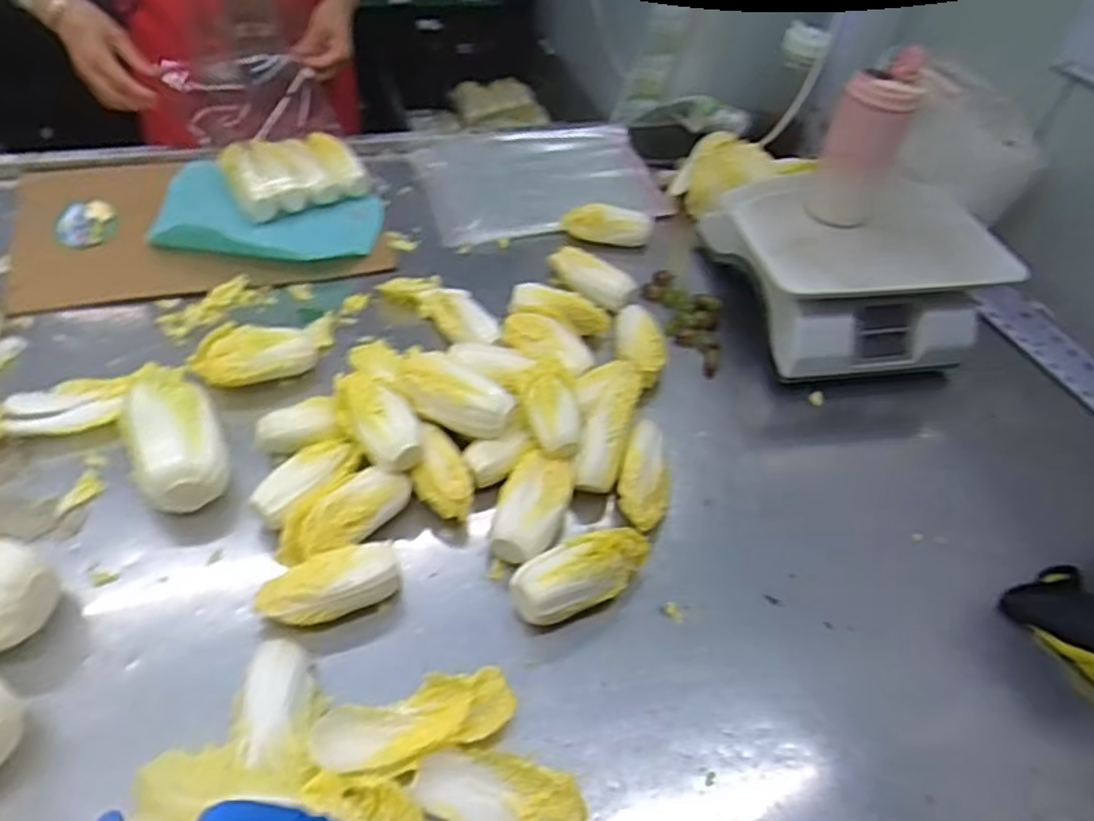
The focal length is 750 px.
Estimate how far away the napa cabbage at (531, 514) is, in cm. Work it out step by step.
Opposite edges: (544, 454), (506, 564)
True size ≈ 10.4 cm
Size in the image = √((544 − 506)² + (564 − 454)²) = 116 px
Depth = focal length × true size ÷ size in the image = 750 × 10.4 ÷ 116 = 67.2 cm
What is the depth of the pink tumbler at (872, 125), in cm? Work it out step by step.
Opposite edges: (907, 46), (831, 225)
True size ≈ 21.5 cm
Size in the image = √((907 − 831)² + (225 − 46)²) = 194 px
Depth = focal length × true size ÷ size in the image = 750 × 21.5 ÷ 194 = 83.1 cm
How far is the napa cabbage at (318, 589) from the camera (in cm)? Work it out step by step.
Opposite edges: (258, 614), (398, 558)
True size ≈ 12.1 cm
Size in the image = √((398 − 258)² + (614 − 558)²) = 151 px
Depth = focal length × true size ÷ size in the image = 750 × 12.1 ÷ 151 = 60.1 cm
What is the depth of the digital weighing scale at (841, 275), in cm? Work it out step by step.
Opposite edges: (714, 258), (994, 235)
True size ≈ 33.7 cm
Size in the image = √((994 − 714)² + (258 − 235)²) = 281 px
Depth = focal length × true size ÷ size in the image = 750 × 33.7 ÷ 281 = 89.9 cm
